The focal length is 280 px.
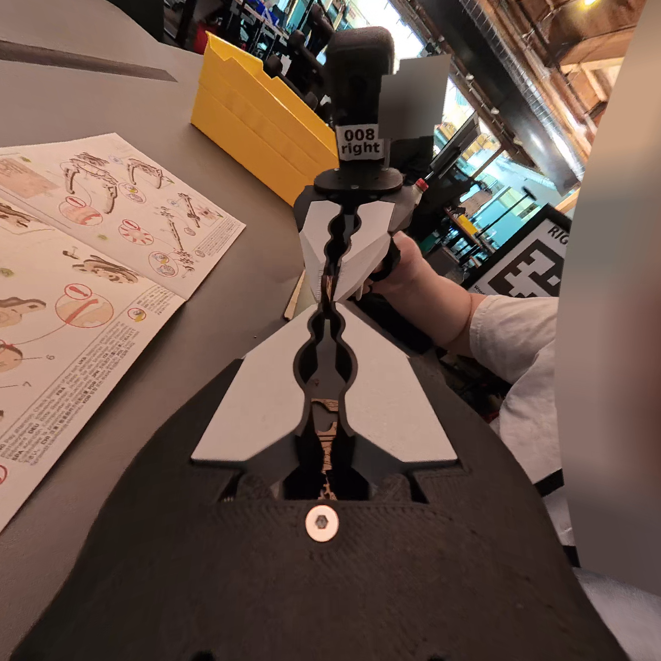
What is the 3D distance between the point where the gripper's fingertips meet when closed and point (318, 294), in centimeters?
1.0

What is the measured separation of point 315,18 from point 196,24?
4.04 meters

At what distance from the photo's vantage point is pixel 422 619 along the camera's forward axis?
0.04 meters

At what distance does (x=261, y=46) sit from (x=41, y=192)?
19.442ft

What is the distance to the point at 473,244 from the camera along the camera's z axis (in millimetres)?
4465

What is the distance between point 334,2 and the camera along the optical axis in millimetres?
4362

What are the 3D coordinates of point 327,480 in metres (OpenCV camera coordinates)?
(-0.002, 0.102, 0.188)

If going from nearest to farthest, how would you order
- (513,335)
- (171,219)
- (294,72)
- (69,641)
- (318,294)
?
(69,641) → (318,294) → (171,219) → (513,335) → (294,72)

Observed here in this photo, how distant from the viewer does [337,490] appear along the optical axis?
0.616ft

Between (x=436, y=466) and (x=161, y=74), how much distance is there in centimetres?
64.5

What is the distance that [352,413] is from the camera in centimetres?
7.6

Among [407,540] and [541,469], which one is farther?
[541,469]

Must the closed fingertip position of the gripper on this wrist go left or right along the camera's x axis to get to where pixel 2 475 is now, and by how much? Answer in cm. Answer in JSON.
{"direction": "left", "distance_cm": 11.9}

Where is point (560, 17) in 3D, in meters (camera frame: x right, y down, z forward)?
(3.246, -4.421, 3.911)

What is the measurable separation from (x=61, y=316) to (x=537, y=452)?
407 millimetres

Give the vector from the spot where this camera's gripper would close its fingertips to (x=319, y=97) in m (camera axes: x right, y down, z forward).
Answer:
(-0.037, -0.763, 0.773)

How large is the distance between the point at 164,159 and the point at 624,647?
56.3cm

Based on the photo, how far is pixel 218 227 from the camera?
0.944 ft

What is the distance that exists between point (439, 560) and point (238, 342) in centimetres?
19.2

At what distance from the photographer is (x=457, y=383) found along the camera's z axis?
2.26 m

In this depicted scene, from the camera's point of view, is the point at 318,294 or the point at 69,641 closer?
the point at 69,641

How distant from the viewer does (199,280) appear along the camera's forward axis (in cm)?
22.3

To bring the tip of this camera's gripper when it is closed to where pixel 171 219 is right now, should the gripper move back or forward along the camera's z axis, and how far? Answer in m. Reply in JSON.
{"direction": "forward", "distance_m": 0.094}

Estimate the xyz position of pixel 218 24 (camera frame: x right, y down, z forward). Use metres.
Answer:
(-1.375, -3.765, 3.413)

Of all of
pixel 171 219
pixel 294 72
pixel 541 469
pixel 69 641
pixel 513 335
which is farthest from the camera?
pixel 294 72

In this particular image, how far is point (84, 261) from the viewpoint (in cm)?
15.7

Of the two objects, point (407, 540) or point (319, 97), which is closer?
point (407, 540)
